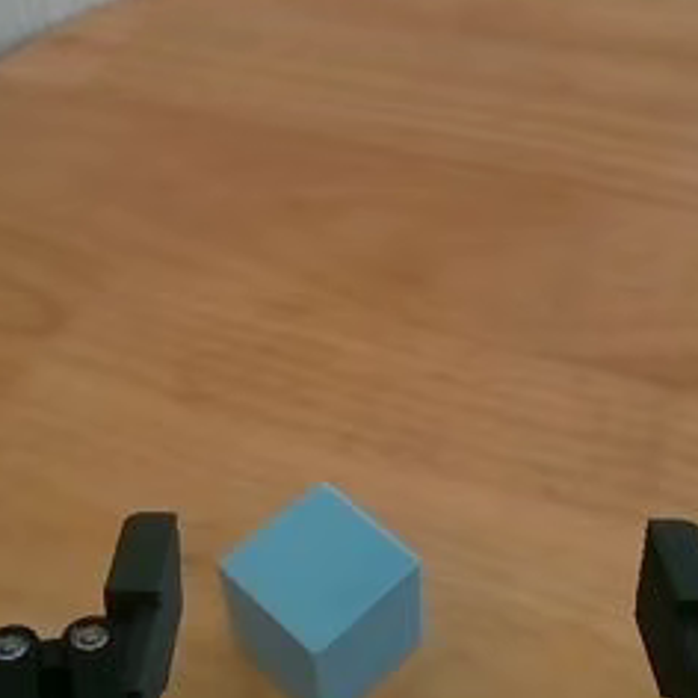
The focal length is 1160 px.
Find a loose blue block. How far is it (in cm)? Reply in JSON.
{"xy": [317, 601], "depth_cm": 22.6}
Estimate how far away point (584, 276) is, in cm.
33.6
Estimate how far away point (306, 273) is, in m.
0.34
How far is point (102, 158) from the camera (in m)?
0.39
